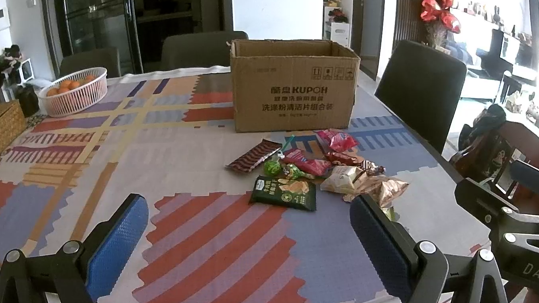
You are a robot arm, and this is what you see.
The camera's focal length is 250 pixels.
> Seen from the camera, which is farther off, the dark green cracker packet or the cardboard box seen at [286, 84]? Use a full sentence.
Between the dark green cracker packet and the cardboard box seen at [286, 84], the one lying at greater depth is the cardboard box.
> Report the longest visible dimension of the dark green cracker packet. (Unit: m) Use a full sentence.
Along its longest axis, the dark green cracker packet measures 0.085 meters.
